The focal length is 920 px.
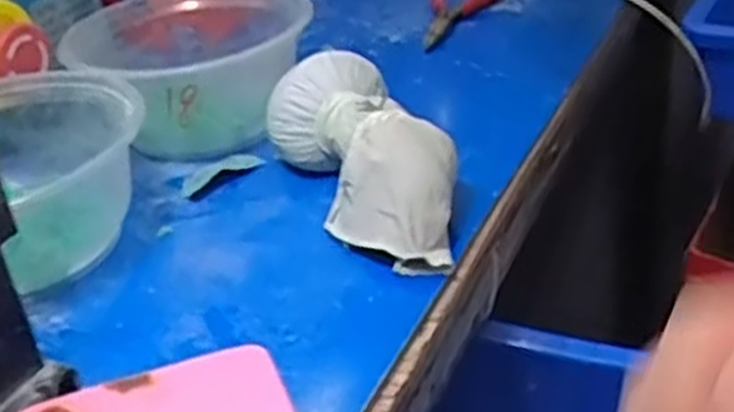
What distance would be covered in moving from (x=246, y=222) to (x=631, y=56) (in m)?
0.328

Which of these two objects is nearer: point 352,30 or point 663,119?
point 352,30

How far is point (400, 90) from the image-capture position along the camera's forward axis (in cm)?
55.4

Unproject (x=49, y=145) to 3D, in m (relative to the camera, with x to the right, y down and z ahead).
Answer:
(-0.161, -0.031, 0.466)

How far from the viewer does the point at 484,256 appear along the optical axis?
1.391 feet

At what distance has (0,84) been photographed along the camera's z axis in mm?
463

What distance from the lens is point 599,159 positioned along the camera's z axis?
2.607 feet

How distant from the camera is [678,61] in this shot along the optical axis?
0.618 meters

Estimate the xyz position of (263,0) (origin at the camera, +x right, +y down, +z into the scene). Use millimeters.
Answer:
(-59, -118, 523)

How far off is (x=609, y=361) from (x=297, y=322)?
0.154 meters

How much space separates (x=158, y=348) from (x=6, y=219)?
0.087 metres

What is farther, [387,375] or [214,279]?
[214,279]

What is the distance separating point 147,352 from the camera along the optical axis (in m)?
0.362

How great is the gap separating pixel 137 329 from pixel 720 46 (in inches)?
17.38

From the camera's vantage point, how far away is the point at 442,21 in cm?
60.2

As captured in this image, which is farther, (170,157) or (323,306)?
(170,157)

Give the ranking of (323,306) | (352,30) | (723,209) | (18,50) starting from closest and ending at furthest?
(323,306) → (18,50) → (352,30) → (723,209)

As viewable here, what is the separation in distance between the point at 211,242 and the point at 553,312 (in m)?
0.655

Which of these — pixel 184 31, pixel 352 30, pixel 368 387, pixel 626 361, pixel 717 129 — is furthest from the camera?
pixel 717 129

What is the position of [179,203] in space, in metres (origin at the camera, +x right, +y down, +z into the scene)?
(-0.092, -0.001, 0.454)

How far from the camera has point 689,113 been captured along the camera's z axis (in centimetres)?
68.0

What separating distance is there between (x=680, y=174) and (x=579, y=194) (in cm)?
10.6

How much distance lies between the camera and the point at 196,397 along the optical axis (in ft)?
0.962
